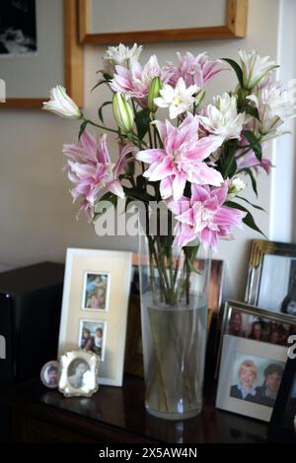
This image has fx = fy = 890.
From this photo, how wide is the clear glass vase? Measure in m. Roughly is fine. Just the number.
0.1
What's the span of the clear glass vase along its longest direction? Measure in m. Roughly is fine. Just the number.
0.3
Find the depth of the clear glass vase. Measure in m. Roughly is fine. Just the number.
1.5
